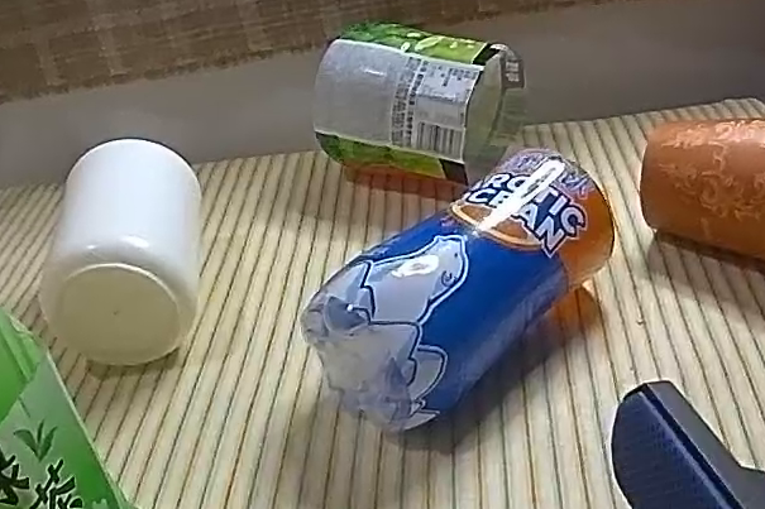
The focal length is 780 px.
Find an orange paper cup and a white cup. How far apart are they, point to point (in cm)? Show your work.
Orange paper cup: pixel (731, 186), depth ≈ 30.6 cm
White cup: pixel (120, 283), depth ≈ 32.7 cm
Gap in the image plane ≈ 27.2 cm
Depth gap = 32.7 − 30.6 = 2.1 cm
Total distance = √(gap in the image plane² + depth gap²) = √(27.2² + 2.1²) = 27.3 cm
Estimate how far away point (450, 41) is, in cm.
41.9
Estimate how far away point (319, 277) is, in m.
0.39
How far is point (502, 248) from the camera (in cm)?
29.0
